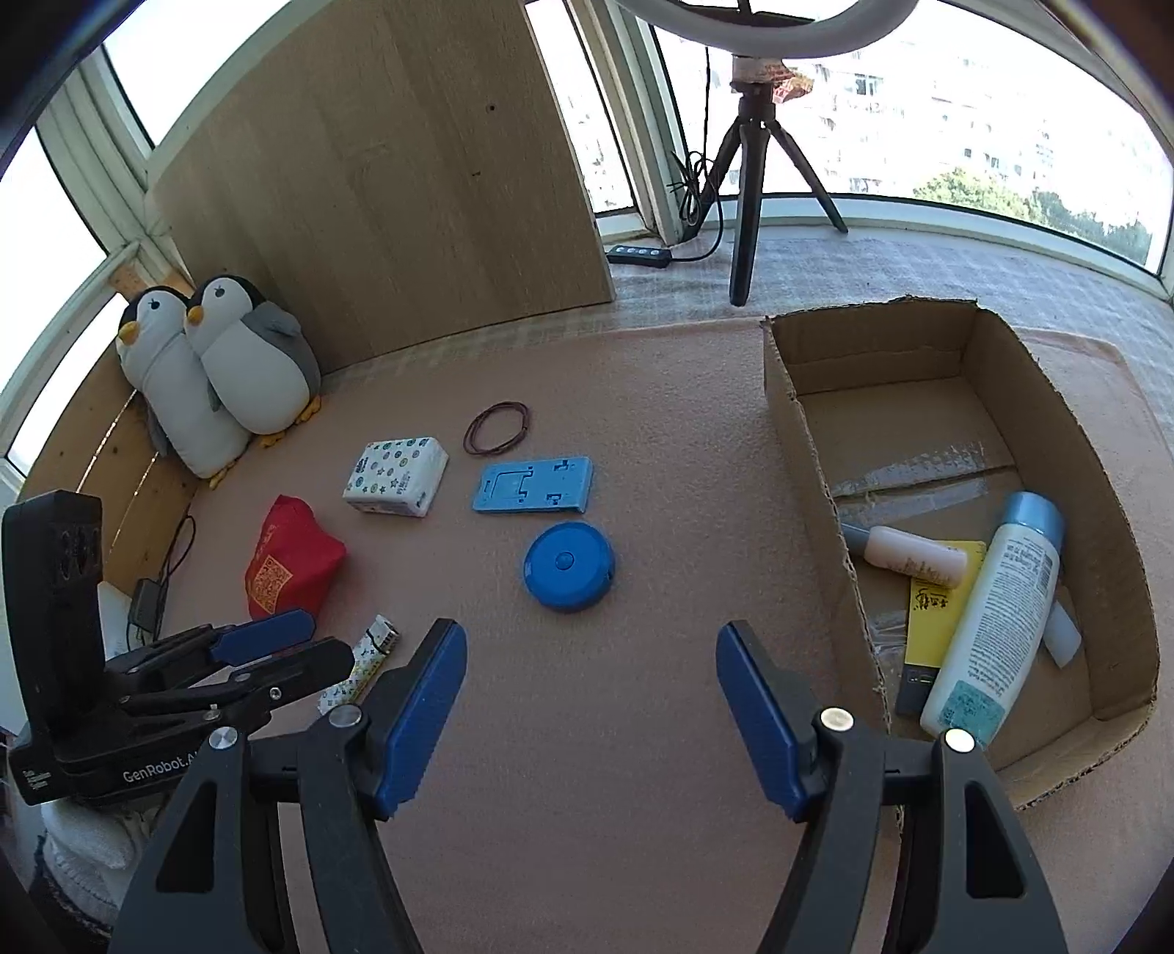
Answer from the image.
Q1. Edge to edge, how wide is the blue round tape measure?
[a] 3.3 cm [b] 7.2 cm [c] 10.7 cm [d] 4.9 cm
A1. [d] 4.9 cm

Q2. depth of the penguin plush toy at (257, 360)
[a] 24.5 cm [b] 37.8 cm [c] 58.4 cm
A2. [b] 37.8 cm

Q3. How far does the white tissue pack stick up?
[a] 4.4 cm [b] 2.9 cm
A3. [b] 2.9 cm

